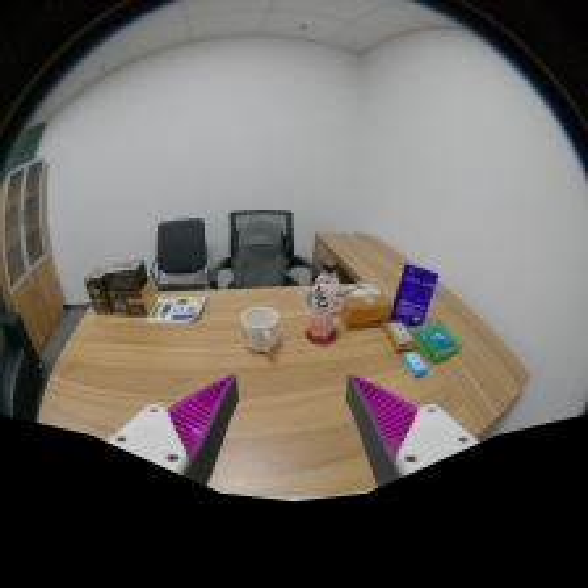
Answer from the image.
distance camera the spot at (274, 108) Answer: about 1335 mm
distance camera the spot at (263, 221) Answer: about 1358 mm
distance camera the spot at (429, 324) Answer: about 655 mm
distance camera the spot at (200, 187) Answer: about 1541 mm
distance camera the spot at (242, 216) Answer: about 1420 mm
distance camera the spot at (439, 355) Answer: about 530 mm
